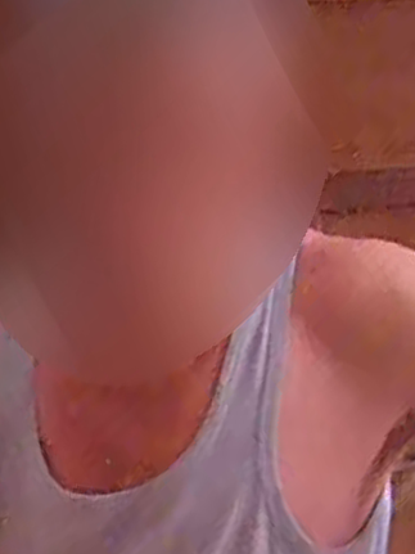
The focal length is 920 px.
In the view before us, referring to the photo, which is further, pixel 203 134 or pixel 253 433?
pixel 253 433

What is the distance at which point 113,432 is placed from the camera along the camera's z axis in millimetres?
658

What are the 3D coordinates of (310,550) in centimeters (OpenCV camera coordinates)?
(7.3, 19.3, 64.7)

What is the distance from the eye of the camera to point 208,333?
2.086 ft

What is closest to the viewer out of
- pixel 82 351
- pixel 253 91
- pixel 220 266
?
pixel 253 91

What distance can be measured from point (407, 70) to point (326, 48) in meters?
0.147

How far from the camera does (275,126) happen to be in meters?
0.541

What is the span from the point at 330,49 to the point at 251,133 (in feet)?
2.716

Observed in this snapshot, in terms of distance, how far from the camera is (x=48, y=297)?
73.1 cm

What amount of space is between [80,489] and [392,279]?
282mm

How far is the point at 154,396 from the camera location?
0.653 meters

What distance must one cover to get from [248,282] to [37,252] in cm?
19.5

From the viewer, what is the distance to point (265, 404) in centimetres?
65.0

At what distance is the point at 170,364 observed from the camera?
645mm

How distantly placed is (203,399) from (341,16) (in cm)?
77.9

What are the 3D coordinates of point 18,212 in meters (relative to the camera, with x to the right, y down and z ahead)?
(-0.149, -0.050, 0.724)

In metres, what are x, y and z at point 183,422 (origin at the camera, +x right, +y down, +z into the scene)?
(-0.017, 0.103, 0.651)

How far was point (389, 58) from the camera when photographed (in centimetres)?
125.6

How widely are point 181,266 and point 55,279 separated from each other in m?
0.135

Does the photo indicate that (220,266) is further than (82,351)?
No

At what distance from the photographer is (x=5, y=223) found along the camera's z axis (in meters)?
0.743

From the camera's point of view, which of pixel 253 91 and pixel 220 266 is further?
pixel 220 266

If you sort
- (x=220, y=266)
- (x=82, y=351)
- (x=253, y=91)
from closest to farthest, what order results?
(x=253, y=91), (x=220, y=266), (x=82, y=351)
